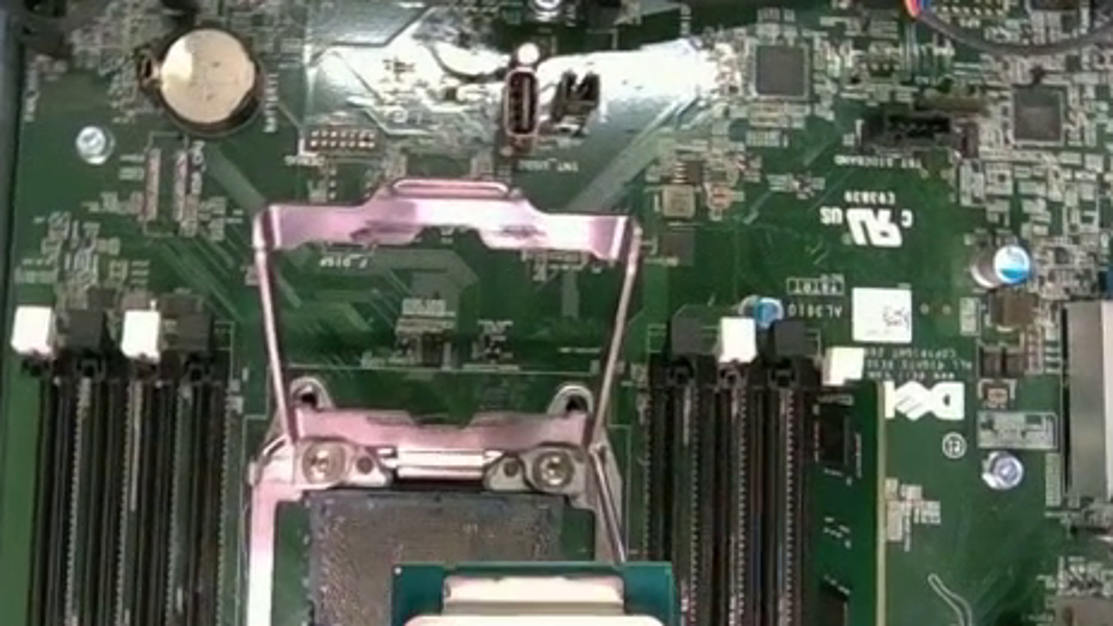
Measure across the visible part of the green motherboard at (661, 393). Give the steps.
Real size ≈ 22.5 cm
Endpoints: (5, 393), (1066, 393)
Size in the image = 1066 - 5 = 1061 px
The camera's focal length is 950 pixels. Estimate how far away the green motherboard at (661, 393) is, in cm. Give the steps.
Distance = focal length * real size / size in the image = 950 * 22.5 / 1061 = 20.1 cm
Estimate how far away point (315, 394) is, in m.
0.198
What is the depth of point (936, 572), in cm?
20.1
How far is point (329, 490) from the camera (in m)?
0.192
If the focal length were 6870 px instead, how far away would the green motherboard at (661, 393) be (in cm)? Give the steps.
Distance = focal length * real size / size in the image = 6870 * 22.5 / 1061 = 145.7 cm
